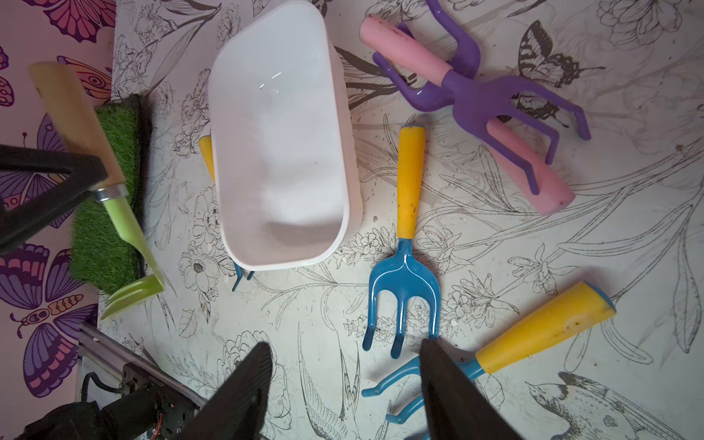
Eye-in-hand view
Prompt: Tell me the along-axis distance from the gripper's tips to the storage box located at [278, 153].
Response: 26.2 centimetres

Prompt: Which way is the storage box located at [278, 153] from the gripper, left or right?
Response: Left

